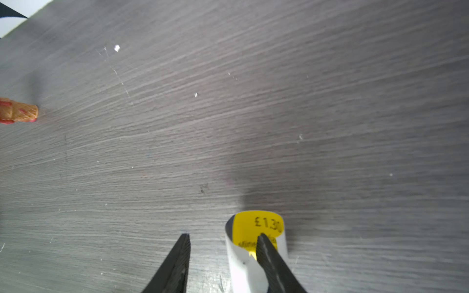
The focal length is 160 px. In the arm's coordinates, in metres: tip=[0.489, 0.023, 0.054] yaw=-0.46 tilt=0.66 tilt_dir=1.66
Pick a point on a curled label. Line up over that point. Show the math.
Curled label: pixel (253, 223)
Spot straight below the gripper: (226, 241)
Error right in the picture ≈ 0.014 m
Error up in the picture ≈ 0.008 m
Picture right, in the arm's axes = (cos(yaw), sin(yaw)) = (cos(-0.46), sin(-0.46)) = (0.896, -0.444)
Picture up, in the arm's axes = (-sin(yaw), cos(yaw)) = (0.444, 0.896)
Move = error right · picture right + error up · picture up = 0.014 · (0.896, -0.444) + 0.008 · (0.444, 0.896) = (0.016, 0.001) m
Goal = tip + move = (0.489, 0.023) + (0.016, 0.001) = (0.505, 0.024) m
Distance to move = √(0.016² + 0.001²) = 0.016 m
Lined up before moving (within 0.02 m)? 0.016 < 0.02, so yes
